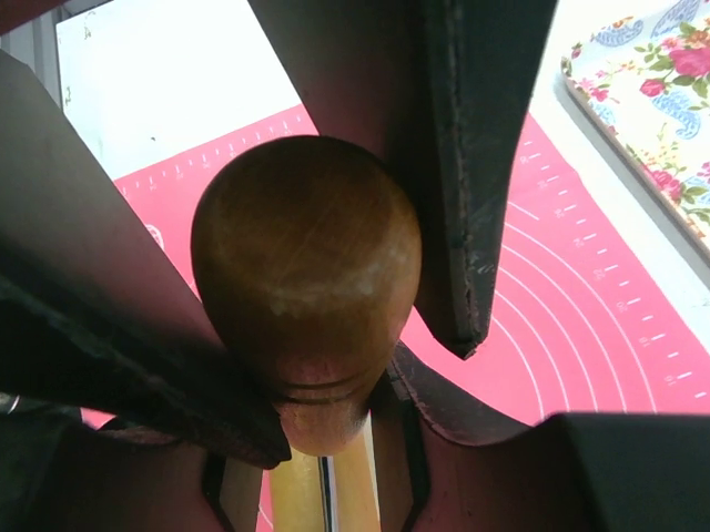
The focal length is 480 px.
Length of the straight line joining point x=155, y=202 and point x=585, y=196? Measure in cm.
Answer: 25.9 centimetres.
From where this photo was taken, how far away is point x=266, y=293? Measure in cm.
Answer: 5.1 centimetres.
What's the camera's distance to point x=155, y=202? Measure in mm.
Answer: 309 millimetres.
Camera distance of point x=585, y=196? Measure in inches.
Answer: 10.6 inches.
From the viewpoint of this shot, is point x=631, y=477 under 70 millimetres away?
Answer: Yes.
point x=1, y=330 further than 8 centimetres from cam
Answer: No.
